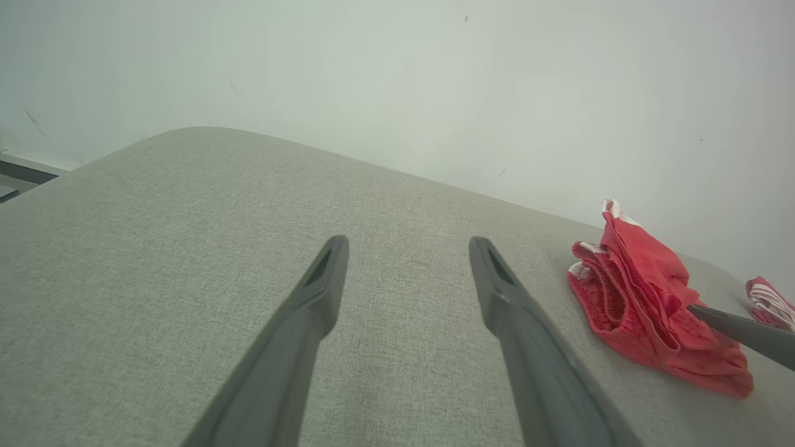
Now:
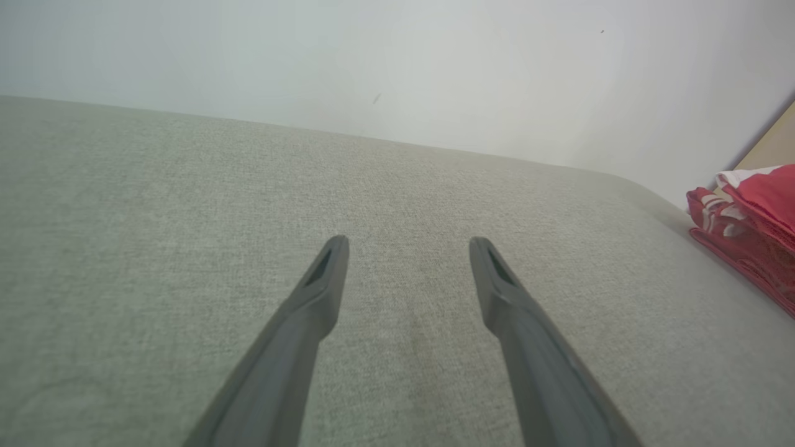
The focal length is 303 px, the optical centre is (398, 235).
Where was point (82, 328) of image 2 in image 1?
[416, 251]
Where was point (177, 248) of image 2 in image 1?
[436, 234]
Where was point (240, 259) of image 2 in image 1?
[459, 244]
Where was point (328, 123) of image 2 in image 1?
[470, 183]
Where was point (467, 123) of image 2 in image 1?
[578, 195]
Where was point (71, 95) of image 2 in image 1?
[329, 148]
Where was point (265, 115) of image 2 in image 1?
[431, 173]
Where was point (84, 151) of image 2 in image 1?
[384, 188]
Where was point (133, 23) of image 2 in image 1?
[375, 115]
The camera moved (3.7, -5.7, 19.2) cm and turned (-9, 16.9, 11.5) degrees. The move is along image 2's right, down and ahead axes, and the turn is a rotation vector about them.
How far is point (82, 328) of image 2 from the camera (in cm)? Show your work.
Match in image 1: (416, 251)
Lens distortion: too large to triangulate
Depth by eye ≈ 9.6 cm
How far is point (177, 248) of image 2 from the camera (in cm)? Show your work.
Match in image 1: (436, 234)
Lens distortion: small
Without the rotation = (436, 234) rotated by (9, -16.9, -11.5) degrees = (340, 187)
Shift in x = 340 − 177 = 163 px
Pixels from centre = 340 − 398 = -58 px
Depth = (focal length × move right − pixels from centre × move ahead) / shift = (303 × 3.7 − (-58) × 19.2) / 163 = (1121.1 − (-1113.6)) / 163 = 2234.7 / 163 = 13.7 cm
